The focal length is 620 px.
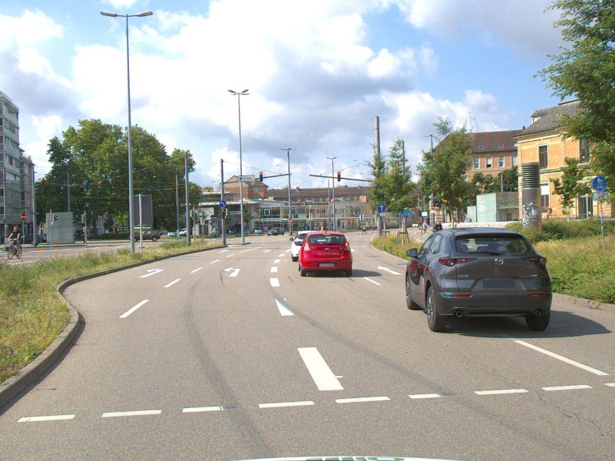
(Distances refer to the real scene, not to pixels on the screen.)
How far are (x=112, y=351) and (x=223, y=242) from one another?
4365 cm

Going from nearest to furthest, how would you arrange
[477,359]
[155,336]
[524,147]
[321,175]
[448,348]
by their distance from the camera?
[477,359] → [448,348] → [155,336] → [321,175] → [524,147]

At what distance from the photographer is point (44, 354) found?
7546mm

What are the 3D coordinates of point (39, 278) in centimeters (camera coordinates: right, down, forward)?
(-778, 132, 1825)

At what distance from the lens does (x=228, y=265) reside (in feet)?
88.0

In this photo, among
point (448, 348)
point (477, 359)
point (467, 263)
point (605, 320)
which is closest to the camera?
point (477, 359)

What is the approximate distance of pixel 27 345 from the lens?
7387 millimetres

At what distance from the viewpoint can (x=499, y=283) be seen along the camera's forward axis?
868cm

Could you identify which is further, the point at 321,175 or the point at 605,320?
the point at 321,175

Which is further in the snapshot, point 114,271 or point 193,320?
point 114,271

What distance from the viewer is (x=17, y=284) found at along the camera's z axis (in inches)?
585

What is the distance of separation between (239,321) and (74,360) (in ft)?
11.3

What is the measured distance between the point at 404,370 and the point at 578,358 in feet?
7.34

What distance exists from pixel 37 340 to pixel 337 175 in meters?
47.4

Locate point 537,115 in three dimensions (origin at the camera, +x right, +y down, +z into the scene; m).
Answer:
(27.26, -13.01, 72.71)

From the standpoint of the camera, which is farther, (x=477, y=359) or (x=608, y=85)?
(x=608, y=85)

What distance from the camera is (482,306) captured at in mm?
8454

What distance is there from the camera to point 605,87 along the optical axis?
11262mm

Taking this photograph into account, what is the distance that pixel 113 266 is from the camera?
2409cm

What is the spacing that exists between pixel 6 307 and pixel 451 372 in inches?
359

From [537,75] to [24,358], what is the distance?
1087 cm

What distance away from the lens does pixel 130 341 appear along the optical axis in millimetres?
8830

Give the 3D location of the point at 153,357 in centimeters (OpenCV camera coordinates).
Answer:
(-190, 150, 772)
